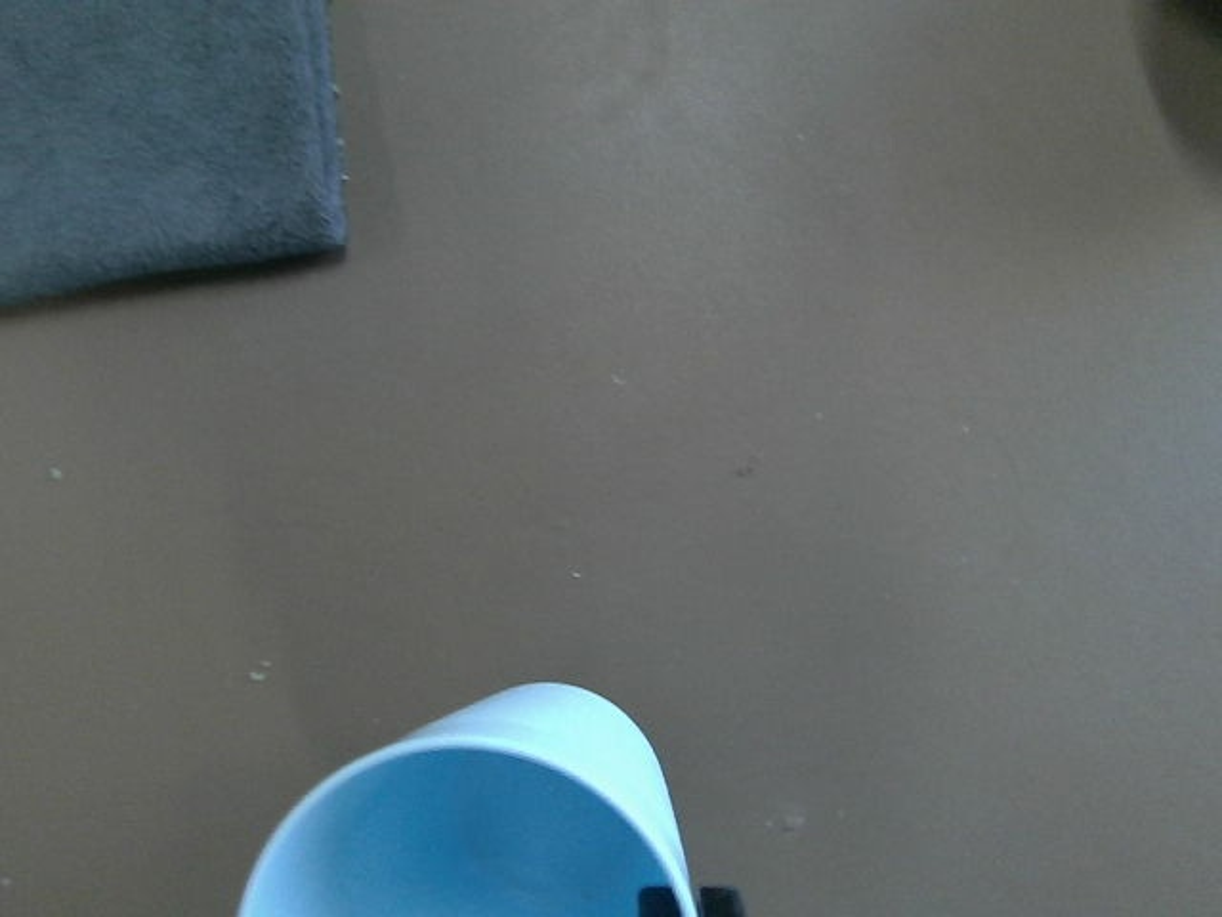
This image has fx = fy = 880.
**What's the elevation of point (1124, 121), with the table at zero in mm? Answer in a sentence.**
Measured up from the table, point (1124, 121) is at 0mm.

